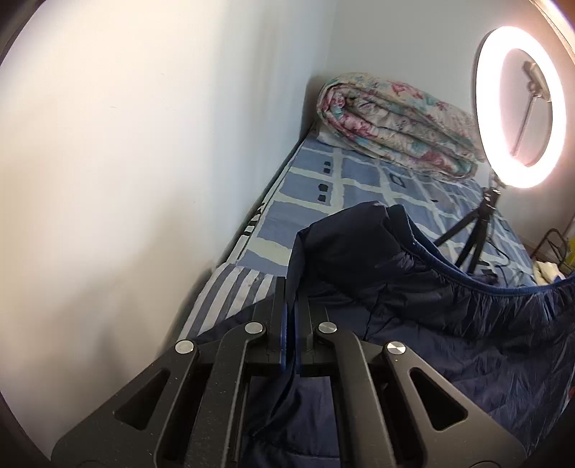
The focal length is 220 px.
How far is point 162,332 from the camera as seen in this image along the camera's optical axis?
23.5cm

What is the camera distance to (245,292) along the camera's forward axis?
0.283m

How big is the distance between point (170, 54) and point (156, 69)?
0.020m

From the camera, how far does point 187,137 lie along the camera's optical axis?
0.201 metres

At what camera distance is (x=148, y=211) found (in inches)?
7.08

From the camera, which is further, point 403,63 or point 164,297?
point 403,63

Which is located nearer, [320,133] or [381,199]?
[381,199]

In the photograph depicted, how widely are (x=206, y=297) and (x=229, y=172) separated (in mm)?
185

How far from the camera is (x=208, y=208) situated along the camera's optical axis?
298 millimetres

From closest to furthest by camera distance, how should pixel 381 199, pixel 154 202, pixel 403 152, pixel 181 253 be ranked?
pixel 154 202 → pixel 181 253 → pixel 381 199 → pixel 403 152

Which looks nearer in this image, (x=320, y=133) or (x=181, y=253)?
(x=181, y=253)

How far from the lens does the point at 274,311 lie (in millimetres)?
88

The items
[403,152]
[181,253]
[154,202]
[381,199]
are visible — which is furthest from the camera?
[403,152]

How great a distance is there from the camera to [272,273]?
32.7 cm

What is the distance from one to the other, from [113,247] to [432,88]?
1427mm

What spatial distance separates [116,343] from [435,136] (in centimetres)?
99.7

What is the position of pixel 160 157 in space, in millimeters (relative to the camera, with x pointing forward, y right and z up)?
(173, -112, 66)

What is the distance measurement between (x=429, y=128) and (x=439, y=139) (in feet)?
0.193

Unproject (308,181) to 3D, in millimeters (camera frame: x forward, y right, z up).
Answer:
(559, 61, 126)

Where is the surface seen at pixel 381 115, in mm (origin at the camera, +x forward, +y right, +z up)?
(671, 347, 413)

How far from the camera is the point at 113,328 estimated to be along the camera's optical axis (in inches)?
5.99

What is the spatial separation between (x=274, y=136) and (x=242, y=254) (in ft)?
0.970

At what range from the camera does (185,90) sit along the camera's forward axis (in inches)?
6.51
